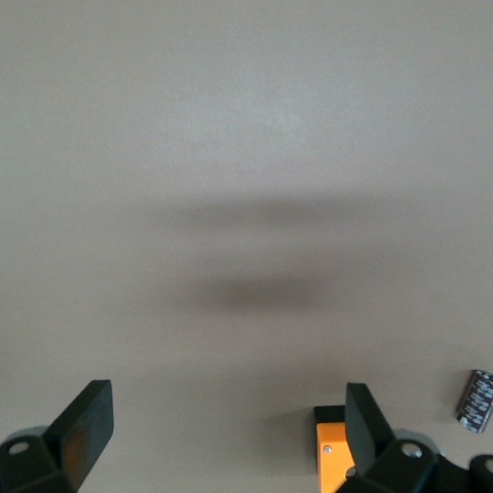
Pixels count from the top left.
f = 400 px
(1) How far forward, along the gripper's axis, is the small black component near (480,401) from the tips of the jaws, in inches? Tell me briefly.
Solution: Estimated 9.7 inches.
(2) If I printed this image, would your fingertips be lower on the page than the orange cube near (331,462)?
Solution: No.
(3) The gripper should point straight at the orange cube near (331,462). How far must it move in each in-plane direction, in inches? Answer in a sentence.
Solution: It needs 3.4 inches to the right and 7.3 inches down.
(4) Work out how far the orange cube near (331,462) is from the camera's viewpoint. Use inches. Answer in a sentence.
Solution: The camera is 15.9 inches from the orange cube near (331,462).
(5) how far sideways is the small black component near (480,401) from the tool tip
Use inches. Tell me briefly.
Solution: Best guess: 9.9 inches to the right.
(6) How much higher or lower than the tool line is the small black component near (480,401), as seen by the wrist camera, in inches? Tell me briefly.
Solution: 5.3 inches down relative to the gripper axis.
